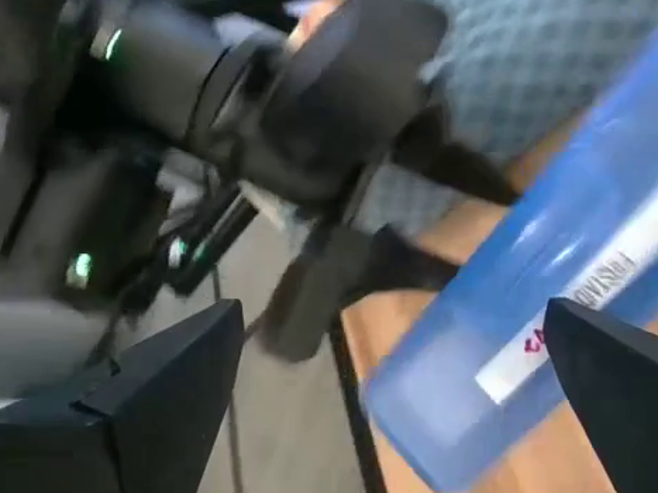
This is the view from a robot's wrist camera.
Can you tell how far point (419, 30) is from the camera?
A: 138 millimetres
B: 393 millimetres
C: 81 millimetres
D: 232 millimetres
A: 138 millimetres

Ranking point (169, 138) and point (458, 223) by distance from the camera, which comes out farther?
A: point (458, 223)
B: point (169, 138)
A: point (458, 223)

What is the direct line distance between point (169, 138) and point (381, 468)?
A: 34 millimetres
B: 129 millimetres
C: 67 millimetres
D: 249 millimetres
D: 249 millimetres

From this vantage point, how far off is point (81, 435)?
A: 55 millimetres
B: 31 millimetres
A: 55 millimetres

In three-dimensional space, how far apart are point (81, 435) and point (419, 30)?
A: 255 millimetres
B: 133 millimetres
B: 133 millimetres

